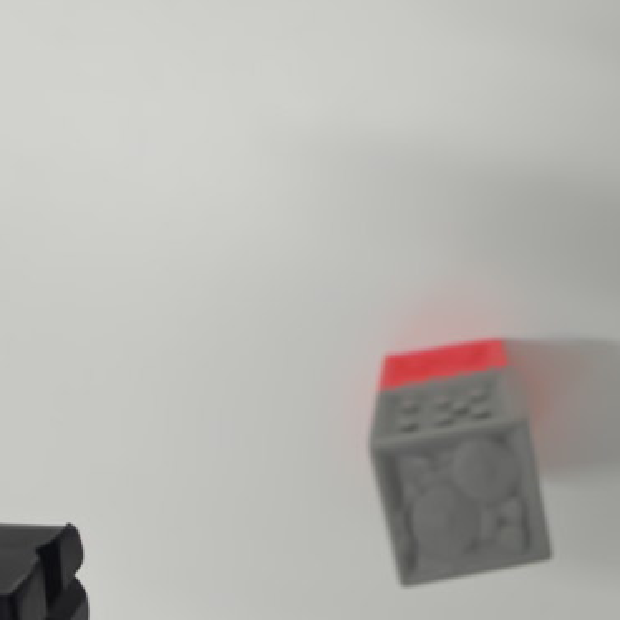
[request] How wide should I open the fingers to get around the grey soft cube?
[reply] Roughly 52 millimeters.
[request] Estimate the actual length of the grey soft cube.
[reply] It comes to about 74 millimeters.
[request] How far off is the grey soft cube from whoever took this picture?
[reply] Roughly 273 millimeters.
